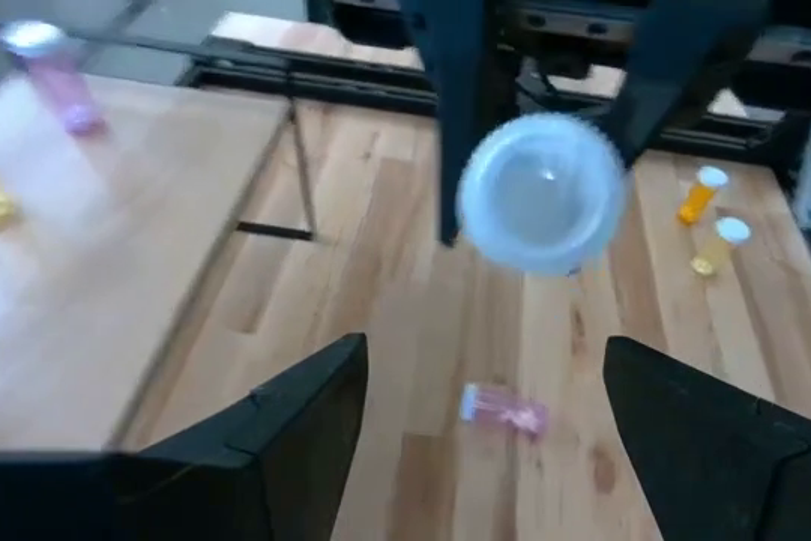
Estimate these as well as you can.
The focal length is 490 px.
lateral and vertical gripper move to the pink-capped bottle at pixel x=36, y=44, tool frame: 24.8cm left, 8.5cm up
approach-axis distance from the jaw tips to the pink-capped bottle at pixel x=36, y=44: 20.5cm
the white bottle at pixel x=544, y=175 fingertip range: 4.3cm
